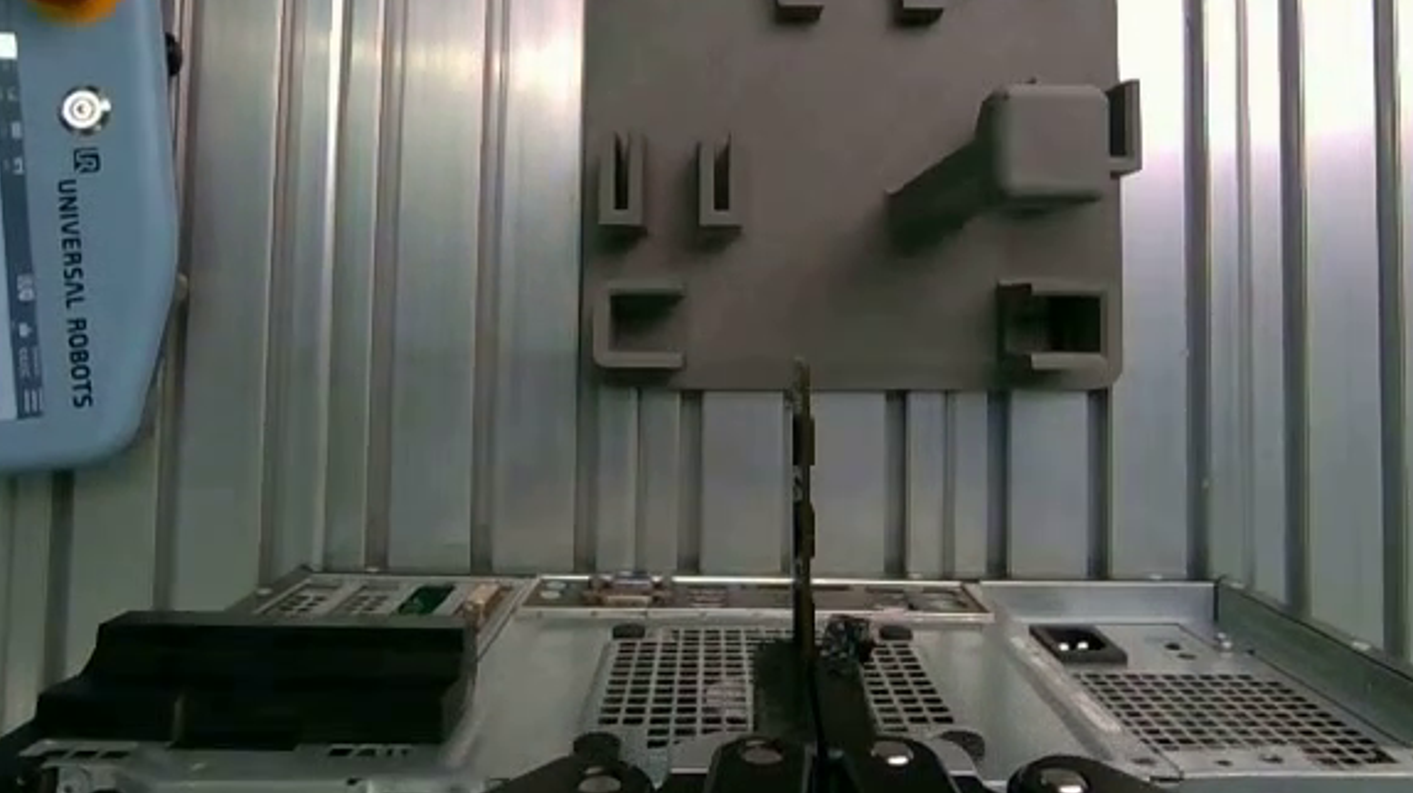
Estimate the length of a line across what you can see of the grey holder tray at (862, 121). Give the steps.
Physical size ≈ 20.3 cm
Edge pixels: (584, 107), (1138, 107)
Size in the image = 1138 - 584 = 554 px
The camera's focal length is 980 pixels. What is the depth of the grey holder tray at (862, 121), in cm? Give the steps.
Depth = focal length * physical size / size in the image = 980 * 20.3 / 554 = 35.9 cm
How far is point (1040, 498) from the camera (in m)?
0.376
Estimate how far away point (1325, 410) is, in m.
0.381
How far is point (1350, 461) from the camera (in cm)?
38.0
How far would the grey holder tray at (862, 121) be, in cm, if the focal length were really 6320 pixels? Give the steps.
Depth = focal length * physical size / size in the image = 6320 * 20.3 / 554 = 231.6 cm
